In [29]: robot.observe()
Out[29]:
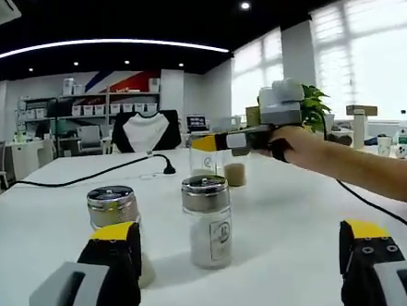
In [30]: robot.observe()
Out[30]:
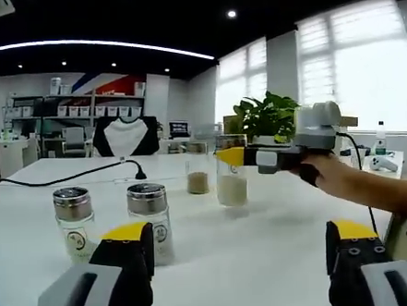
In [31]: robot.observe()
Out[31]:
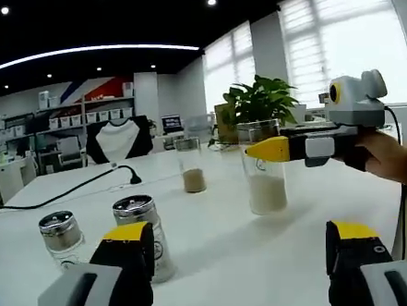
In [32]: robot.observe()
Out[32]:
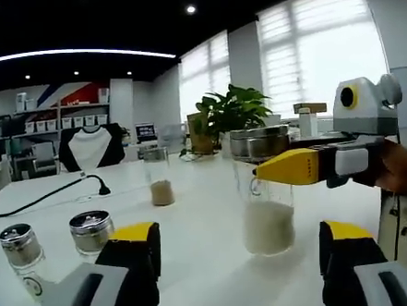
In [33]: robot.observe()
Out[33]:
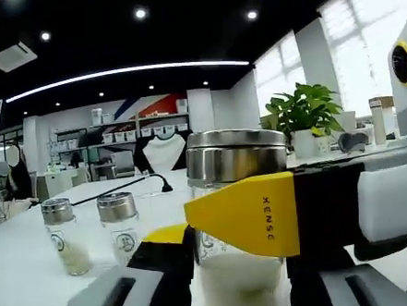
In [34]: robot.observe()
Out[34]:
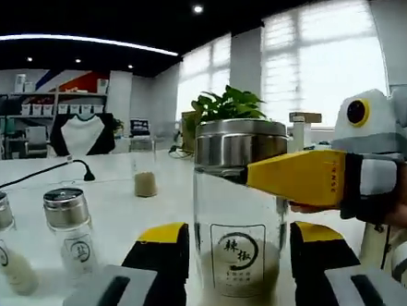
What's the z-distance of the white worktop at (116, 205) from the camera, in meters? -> 0.35 metres.
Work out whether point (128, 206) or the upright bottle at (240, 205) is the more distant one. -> Point (128, 206).
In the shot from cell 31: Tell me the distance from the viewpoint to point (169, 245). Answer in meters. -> 0.25 metres.
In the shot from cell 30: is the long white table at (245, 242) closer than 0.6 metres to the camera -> Yep.
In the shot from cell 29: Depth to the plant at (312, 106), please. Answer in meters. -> 0.79 metres.
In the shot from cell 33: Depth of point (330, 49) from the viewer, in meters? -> 1.98 metres.
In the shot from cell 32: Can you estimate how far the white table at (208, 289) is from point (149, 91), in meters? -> 5.90 metres.
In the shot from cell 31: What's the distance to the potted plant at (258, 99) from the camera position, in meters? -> 0.87 metres.
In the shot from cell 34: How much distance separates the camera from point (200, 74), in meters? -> 3.72 metres.
